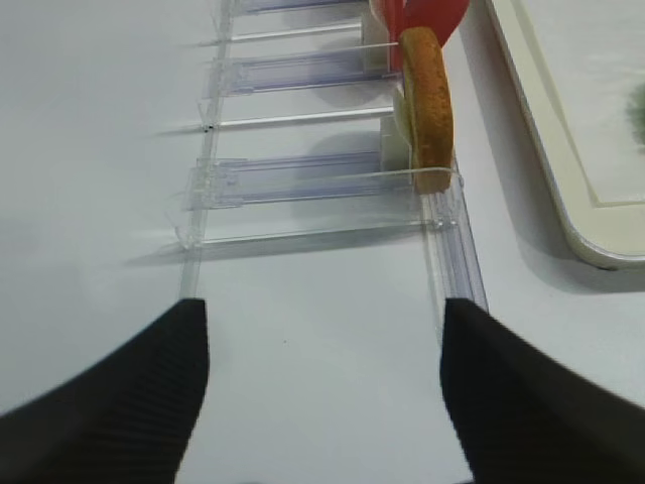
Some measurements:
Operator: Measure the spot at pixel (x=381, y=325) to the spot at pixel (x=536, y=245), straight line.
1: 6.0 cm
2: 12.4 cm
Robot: 2
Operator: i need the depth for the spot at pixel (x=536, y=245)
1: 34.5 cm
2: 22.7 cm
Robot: 1
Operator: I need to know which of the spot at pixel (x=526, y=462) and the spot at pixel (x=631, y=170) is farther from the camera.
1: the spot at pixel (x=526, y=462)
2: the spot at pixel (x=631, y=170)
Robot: 2
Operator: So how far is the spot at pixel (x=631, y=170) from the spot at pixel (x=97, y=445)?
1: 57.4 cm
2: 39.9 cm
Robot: 2
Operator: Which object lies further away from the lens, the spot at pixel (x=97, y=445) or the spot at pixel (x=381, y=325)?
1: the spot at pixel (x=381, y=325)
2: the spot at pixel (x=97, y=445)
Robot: 1
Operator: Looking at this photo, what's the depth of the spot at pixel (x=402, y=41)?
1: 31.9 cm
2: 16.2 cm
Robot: 1
